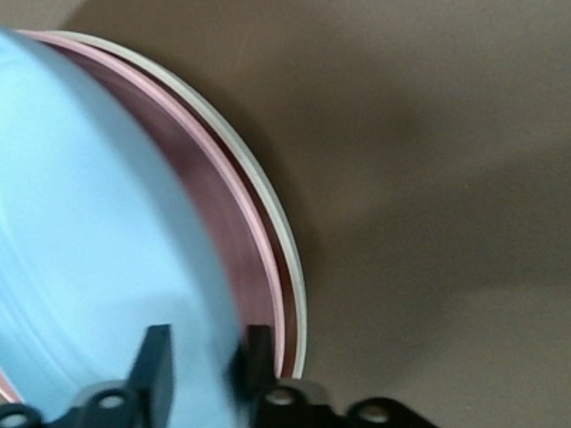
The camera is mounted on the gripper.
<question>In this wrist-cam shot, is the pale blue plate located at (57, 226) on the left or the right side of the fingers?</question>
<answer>left</answer>
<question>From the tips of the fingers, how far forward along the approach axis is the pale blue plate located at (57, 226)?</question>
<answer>approx. 5.9 cm</answer>
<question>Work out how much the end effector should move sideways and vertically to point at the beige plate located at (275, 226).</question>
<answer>right 2.2 cm, then up 3.4 cm</answer>
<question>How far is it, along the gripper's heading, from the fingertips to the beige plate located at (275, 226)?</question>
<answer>approx. 2.3 cm</answer>
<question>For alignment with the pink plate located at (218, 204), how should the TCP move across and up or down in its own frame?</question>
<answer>right 0.3 cm, then up 4.0 cm</answer>
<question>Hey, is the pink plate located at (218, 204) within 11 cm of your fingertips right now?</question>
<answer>yes</answer>
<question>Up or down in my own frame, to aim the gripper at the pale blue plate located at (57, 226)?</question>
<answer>up</answer>
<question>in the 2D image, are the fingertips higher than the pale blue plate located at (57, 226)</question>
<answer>no</answer>
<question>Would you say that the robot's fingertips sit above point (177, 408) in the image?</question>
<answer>yes</answer>
